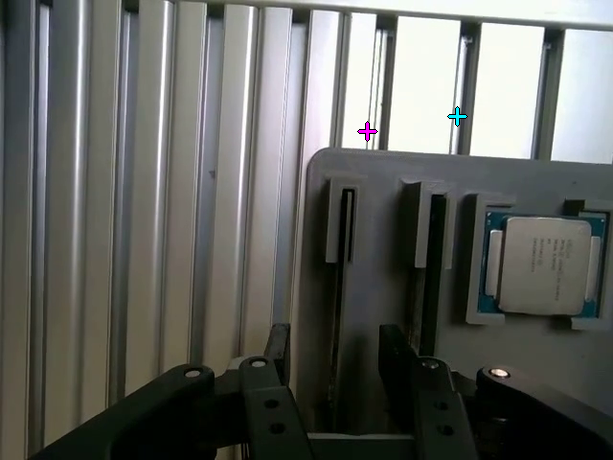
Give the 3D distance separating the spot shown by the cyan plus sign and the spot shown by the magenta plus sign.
about 4.4 centimeters
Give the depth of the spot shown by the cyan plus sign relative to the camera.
about 18.0 centimeters
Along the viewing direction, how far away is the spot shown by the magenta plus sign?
about 17.8 centimeters
